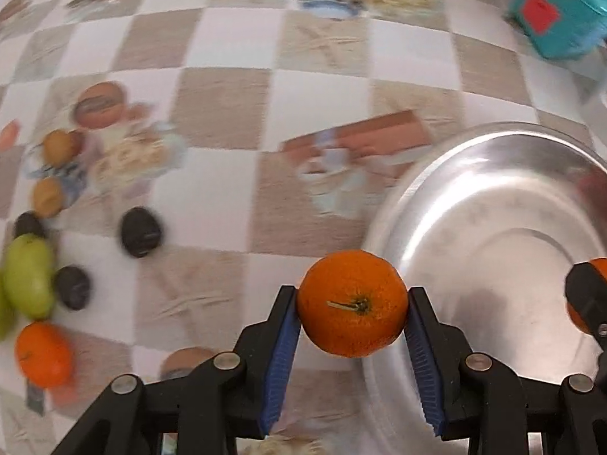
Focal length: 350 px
- Confirm or deny: the orange @ (352, 296) is wider than 5.8 centimeters. Answer in JSON.
- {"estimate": false}
